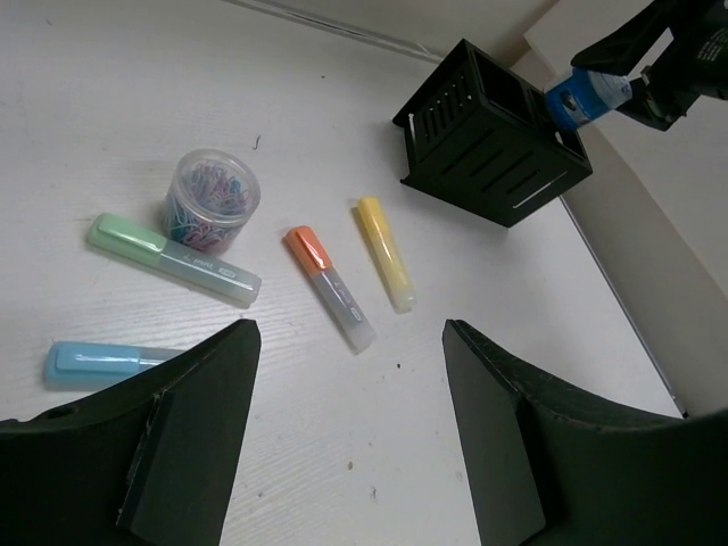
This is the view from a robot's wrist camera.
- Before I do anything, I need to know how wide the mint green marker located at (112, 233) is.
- 21 millimetres.
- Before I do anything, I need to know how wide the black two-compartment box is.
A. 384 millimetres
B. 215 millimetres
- B.
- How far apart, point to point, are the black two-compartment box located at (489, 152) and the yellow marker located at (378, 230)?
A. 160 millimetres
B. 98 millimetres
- A.
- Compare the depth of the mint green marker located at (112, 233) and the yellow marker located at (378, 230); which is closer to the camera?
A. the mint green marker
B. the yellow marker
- A.
